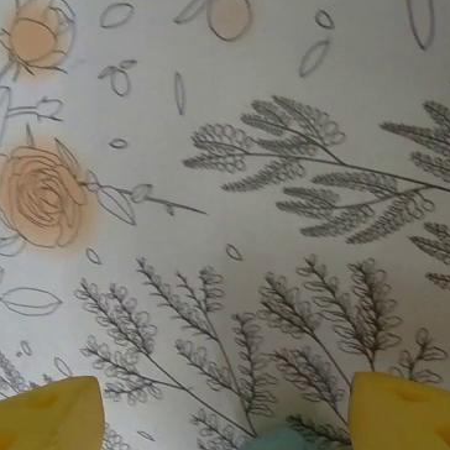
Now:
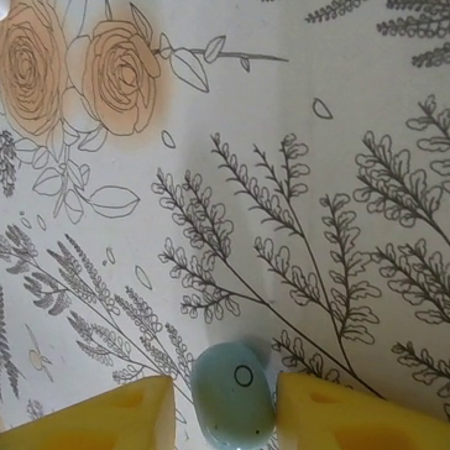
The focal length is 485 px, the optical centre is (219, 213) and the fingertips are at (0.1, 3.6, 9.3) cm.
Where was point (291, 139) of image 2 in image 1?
[208, 270]
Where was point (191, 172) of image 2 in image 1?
[116, 285]
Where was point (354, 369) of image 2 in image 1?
[258, 434]
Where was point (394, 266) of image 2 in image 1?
[287, 363]
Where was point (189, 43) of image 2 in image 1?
[117, 184]
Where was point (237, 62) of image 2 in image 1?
[163, 207]
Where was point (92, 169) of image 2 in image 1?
[6, 271]
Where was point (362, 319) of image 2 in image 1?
[264, 400]
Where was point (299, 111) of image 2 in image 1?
[216, 251]
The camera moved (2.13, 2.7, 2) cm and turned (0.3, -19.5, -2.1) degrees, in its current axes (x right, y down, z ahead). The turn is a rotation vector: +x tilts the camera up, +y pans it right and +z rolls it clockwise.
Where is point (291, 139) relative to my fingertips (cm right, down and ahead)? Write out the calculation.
In image 1: (208, 270)
Lens distortion: small
Without the rotation = (208, 270) rotated by (-0.3, 19.5, 2.1) degrees = (376, 278)
Parallax in y = 278 − 139 = 139 px
Pixels from centre = 278 − 213 = 65 px
Depth = (focal length × move down − pixels from centre × move ahead) / parallax = (485 × 2.7 − 65 × 2) / 139 = (1309.5 − 130) / 139 = 1179.5 / 139 = 8.5 cm
Right of the camera = (x − centre x) × depth / focal length = (291 − 219) × 8.5 / 485 = 1.3 cm
Down from the camera = (y − centre y) × depth / focal length = (139 − 213) × 8.5 / 485 = -1.3 cm
Offset = (right, down, depth) − fingertips = (1.3, -1.3, 8.5) − (0.1, 3.6, 9.3) = (1.2, -4.9, -0.8) cm
Between the fingers? no
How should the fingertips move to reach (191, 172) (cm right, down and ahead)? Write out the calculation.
In image 1: (116, 285)
Lens distortion: small
Without the rotation = (116, 285) rotated by (-0.3, 19.5, 2.1) degrees = (280, 286)
Parallax in y = 286 − 172 = 114 px
Pixels from centre = 286 − 213 = 73 px
Depth = (focal length × move down − pixels from centre × move ahead) / parallax = (485 × 2.7 − 73 × 2) / 114 = (1309.5 − 146) / 114 = 1163.5 / 114 = 10.2 cm
Right of the camera = (x − centre x) × depth / focal length = (191 − 219) × 10.2 / 485 = -0.6 cm
Down from the camera = (y − centre y) × depth / focal length = (172 − 213) × 10.2 / 485 = -0.9 cm
Offset = (right, down, depth) − fingertips = (-0.6, -0.9, 10.2) − (0.1, 3.6, 9.3) = (-0.7, -4.5, 0.9) cm
Between the fingers? no
